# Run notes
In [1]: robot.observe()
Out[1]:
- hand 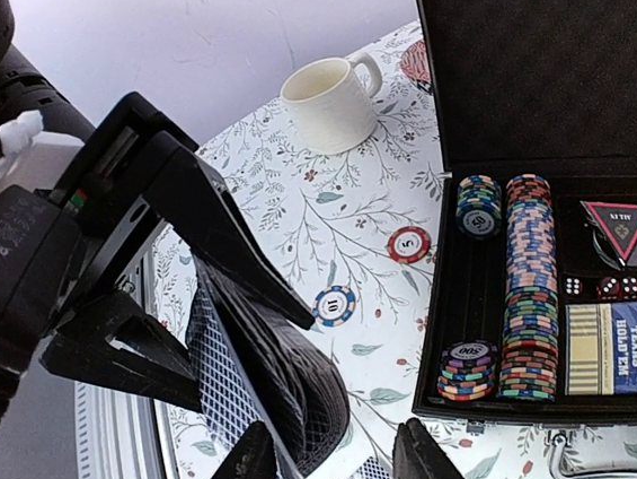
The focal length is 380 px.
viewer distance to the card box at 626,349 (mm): 191
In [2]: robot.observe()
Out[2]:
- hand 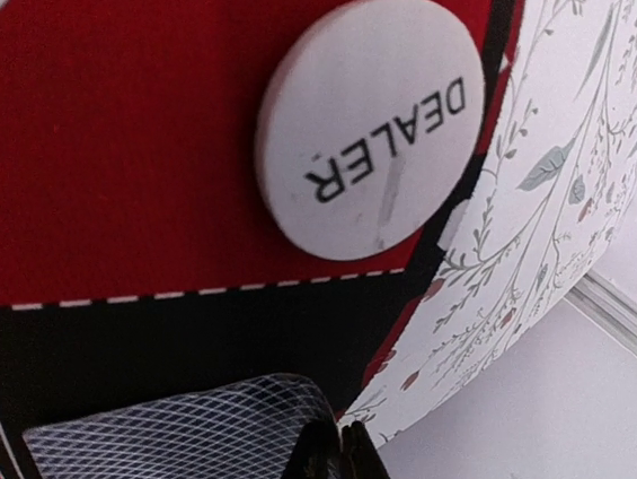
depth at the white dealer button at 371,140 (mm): 59
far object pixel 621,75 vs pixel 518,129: pixel 621,75
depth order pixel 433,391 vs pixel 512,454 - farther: pixel 512,454
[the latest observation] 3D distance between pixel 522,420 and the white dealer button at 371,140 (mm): 288
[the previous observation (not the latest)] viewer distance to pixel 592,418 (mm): 176
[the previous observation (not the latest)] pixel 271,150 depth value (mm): 527
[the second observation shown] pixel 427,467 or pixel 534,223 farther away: pixel 427,467
